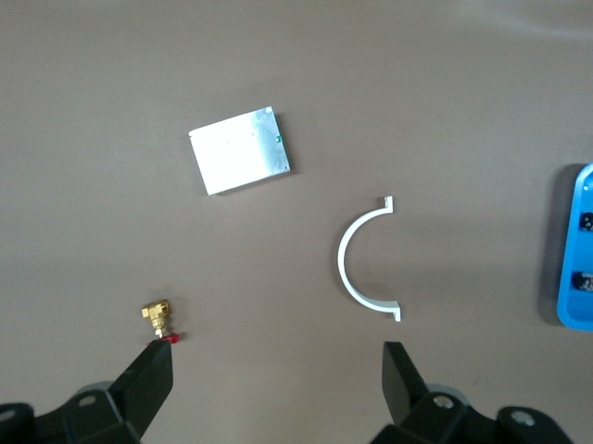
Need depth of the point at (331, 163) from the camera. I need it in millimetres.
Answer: ~571 mm.
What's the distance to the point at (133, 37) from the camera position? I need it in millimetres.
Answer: ~557 mm.
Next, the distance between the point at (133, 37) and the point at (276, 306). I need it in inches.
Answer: ~19.1 in.
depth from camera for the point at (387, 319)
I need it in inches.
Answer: ~23.5 in.
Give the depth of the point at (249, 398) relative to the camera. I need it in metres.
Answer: ~0.617 m.
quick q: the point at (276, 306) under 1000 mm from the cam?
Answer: Yes.
